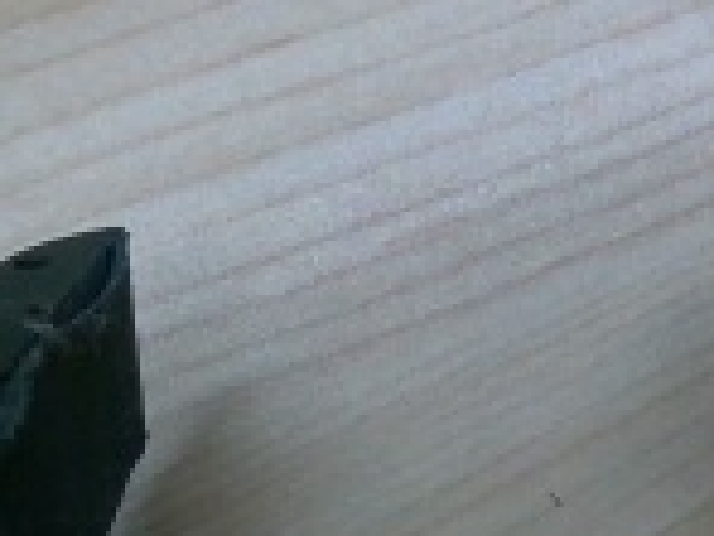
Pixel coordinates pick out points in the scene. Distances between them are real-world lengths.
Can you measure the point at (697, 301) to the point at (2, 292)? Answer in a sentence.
I'd say 7.0 cm.
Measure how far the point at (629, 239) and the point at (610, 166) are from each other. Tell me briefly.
Roughly 0.9 cm in a straight line.
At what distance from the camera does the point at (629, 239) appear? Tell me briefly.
11.5 cm, roughly.
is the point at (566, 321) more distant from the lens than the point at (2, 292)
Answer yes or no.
yes
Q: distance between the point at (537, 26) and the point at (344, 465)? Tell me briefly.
About 5.8 cm apart.
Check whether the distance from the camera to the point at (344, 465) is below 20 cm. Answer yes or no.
yes
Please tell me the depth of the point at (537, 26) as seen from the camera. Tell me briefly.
Close to 12.7 cm.
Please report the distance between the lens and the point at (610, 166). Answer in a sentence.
It's about 11.9 cm away.
